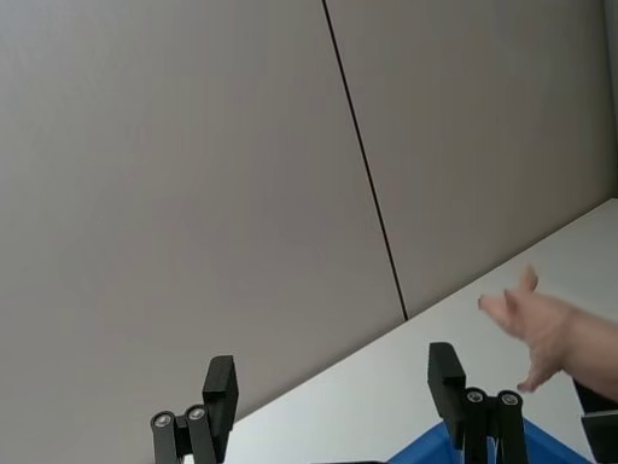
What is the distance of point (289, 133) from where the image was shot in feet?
1.622

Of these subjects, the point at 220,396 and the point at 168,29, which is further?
the point at 168,29

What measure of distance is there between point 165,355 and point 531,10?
61.4 cm

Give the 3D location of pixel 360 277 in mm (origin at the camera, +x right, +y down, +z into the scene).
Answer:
(61, 53, 573)

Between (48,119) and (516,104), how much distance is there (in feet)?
1.818

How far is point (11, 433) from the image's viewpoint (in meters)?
0.437

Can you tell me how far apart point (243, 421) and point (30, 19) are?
17.16 inches

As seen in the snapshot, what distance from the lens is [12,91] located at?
381 mm

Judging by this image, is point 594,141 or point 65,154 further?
point 594,141

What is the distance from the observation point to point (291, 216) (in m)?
0.516

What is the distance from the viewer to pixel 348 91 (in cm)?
51.5

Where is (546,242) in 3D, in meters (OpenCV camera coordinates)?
(0.343, 0.015, 0.687)

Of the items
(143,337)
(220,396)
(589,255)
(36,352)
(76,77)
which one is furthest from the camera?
(589,255)

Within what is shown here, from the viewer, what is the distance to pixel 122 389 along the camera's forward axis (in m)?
0.474

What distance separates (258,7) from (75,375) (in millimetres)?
392

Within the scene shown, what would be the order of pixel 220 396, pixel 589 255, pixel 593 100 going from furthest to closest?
pixel 593 100, pixel 589 255, pixel 220 396

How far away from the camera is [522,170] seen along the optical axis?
657 mm

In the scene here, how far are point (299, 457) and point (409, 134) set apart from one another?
1.206 feet

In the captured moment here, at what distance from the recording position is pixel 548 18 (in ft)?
2.030

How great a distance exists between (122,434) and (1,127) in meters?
0.311

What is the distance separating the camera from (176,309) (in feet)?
1.582

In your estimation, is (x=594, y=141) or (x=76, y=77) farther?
(x=594, y=141)

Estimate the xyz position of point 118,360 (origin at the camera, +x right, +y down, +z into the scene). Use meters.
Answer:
(-0.185, 0.124, 0.467)
